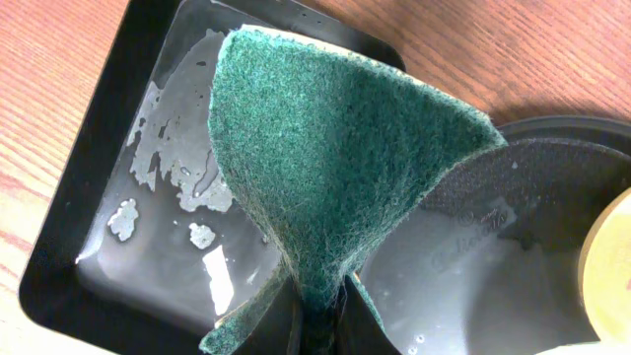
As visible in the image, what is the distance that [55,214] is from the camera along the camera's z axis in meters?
0.214

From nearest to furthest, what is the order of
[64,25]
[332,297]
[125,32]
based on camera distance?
[332,297], [125,32], [64,25]

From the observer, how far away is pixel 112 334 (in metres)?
0.234

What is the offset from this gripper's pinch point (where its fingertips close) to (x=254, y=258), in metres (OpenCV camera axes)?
(-0.050, 0.032, 0.162)

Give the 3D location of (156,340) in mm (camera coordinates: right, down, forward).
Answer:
(-125, 126, 246)

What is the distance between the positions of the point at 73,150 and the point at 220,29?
13.4cm

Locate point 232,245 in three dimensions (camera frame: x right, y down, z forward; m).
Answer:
(-0.069, 0.054, 0.256)

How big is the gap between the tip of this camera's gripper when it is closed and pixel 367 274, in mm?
177

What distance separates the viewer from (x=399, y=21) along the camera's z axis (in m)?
0.253

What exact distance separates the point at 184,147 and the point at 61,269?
0.429 feet

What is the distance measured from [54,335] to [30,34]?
23.8cm

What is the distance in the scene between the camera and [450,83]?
25.7 cm

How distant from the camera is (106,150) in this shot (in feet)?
0.772

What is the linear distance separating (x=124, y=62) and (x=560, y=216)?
1.169ft

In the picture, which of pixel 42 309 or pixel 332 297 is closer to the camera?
pixel 332 297

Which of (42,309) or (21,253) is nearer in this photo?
(42,309)

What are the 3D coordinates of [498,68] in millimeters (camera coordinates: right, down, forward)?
(147, -89, 258)

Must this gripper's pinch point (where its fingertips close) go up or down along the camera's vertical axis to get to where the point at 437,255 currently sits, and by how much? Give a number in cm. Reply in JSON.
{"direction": "down", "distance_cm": 3.0}

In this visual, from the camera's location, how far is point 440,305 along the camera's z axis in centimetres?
26.5

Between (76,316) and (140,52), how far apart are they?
0.652ft

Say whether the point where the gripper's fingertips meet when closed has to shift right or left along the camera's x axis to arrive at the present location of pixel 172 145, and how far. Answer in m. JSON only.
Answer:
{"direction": "left", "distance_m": 0.113}

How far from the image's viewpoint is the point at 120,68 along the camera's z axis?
0.712 feet

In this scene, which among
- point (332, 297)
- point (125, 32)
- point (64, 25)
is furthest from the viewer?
point (64, 25)

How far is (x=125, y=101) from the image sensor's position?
0.234m

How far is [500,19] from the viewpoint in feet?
0.838

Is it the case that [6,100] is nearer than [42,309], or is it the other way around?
[42,309]

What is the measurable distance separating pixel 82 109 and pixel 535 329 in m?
0.412
